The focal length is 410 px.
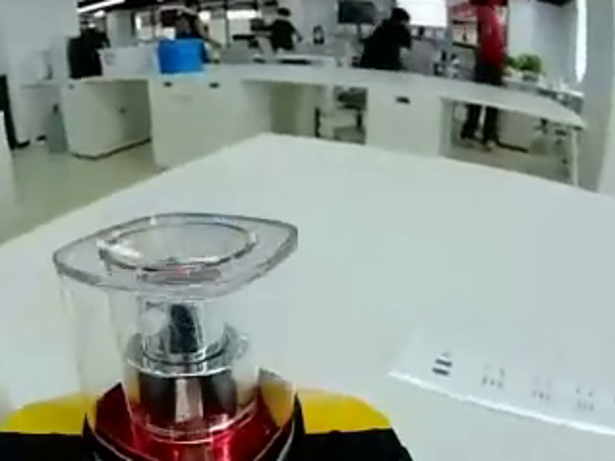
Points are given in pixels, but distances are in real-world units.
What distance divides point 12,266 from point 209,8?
5.276 metres

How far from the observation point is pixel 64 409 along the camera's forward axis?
0.261ft

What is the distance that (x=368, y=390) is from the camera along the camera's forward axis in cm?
25.6

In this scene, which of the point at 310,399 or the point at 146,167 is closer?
the point at 310,399

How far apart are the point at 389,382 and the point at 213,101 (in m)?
2.431

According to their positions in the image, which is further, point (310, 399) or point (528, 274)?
point (528, 274)

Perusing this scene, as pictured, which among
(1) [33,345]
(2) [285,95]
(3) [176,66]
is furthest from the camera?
(2) [285,95]

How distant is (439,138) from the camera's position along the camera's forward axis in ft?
6.462

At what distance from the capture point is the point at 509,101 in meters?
1.996

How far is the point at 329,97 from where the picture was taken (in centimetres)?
380.3

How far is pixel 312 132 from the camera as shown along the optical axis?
3.403 m

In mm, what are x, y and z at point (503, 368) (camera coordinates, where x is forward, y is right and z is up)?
(272, 154, -101)

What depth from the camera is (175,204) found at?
522 mm

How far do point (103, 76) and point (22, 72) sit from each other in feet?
4.708

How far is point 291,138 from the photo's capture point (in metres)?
0.871

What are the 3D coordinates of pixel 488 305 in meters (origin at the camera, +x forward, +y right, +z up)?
(0.345, 0.169, -0.066)

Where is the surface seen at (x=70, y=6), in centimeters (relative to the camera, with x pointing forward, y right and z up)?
(347.2, -245.7, 252.2)

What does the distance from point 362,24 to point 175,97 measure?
322.3cm

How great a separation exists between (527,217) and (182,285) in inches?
22.59

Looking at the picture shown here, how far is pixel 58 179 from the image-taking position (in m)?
2.705

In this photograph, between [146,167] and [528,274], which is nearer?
[528,274]

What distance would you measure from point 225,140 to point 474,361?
2428 mm

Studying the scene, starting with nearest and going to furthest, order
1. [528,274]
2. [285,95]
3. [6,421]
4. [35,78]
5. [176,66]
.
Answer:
[6,421] → [528,274] → [176,66] → [285,95] → [35,78]
